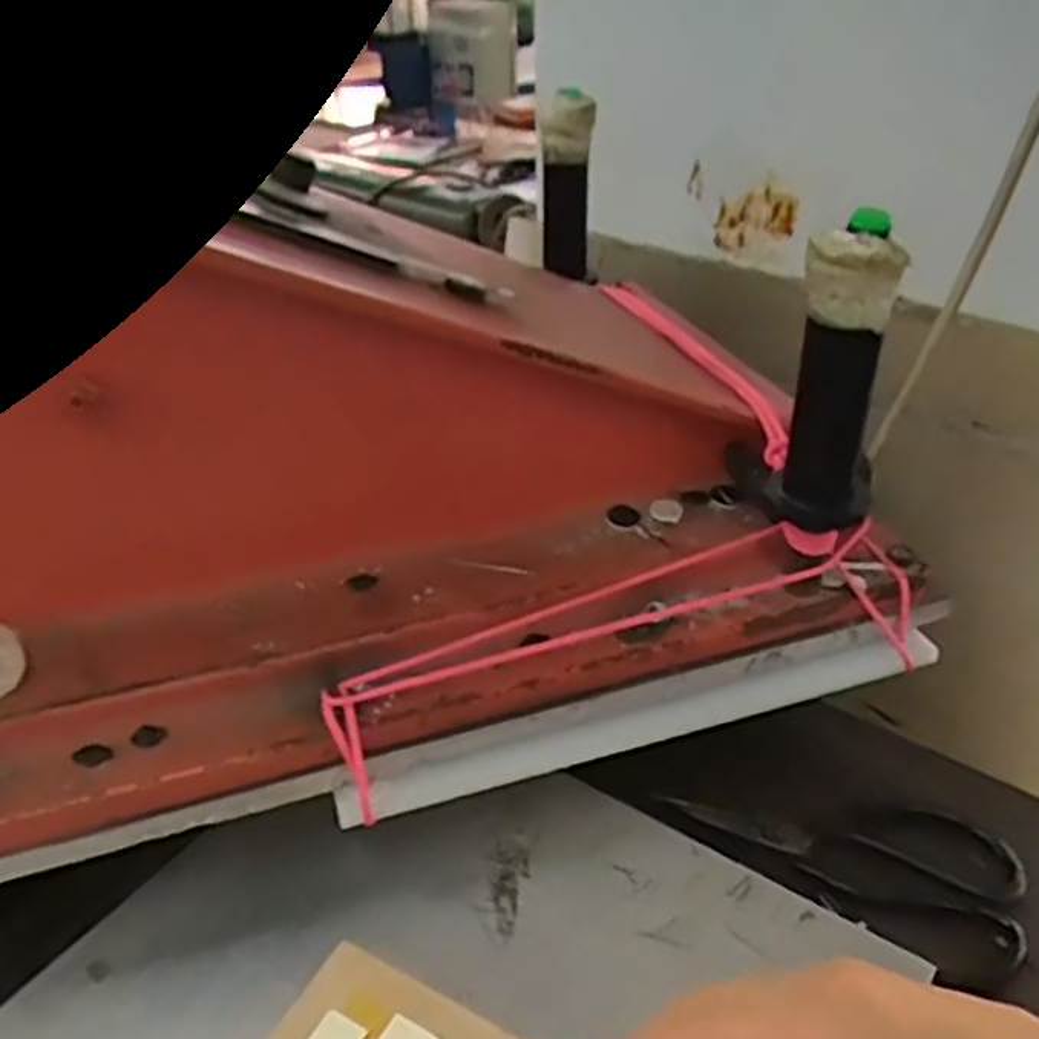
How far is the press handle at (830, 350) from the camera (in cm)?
41.3
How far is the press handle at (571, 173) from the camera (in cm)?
64.1
